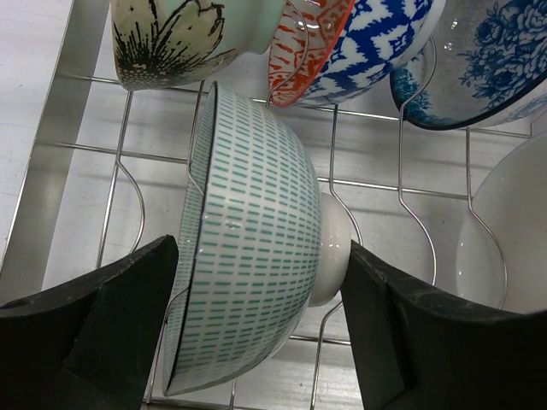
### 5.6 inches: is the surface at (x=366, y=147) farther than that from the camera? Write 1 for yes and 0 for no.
1

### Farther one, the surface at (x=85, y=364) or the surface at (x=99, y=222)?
the surface at (x=99, y=222)

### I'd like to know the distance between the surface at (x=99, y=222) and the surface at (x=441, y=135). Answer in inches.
about 9.5 inches

